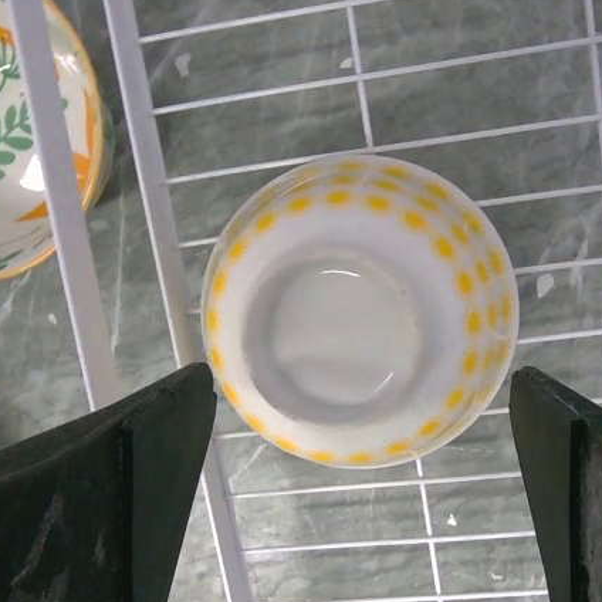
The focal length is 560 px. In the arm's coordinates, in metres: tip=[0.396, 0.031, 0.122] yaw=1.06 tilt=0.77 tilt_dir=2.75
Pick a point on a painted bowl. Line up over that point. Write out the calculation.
Painted bowl: pixel (361, 290)
Spot straight below the gripper: (378, 359)
Offset right in the image ~ -0.005 m
Offset up in the image ~ 0.020 m
Image right, in the arm's axes = (cos(yaw), sin(yaw)) = (cos(1.06), sin(1.06)) = (0.489, 0.872)
Image up, in the arm's axes = (-sin(yaw), cos(yaw)) = (-0.872, 0.489)
Move = offset right * image right + offset up * image up = -0.005 * (0.489, 0.872) + 0.020 * (-0.872, 0.489) = (-0.020, 0.005) m
New position = tip + move = (0.396, 0.031) + (-0.020, 0.005) = (0.376, 0.036) m
Distance to move = sqrt((-0.020)**2 + 0.005**2) = 0.021 m
Already lined up (within 0.02 m)? 0.021 >= 0.02, so no
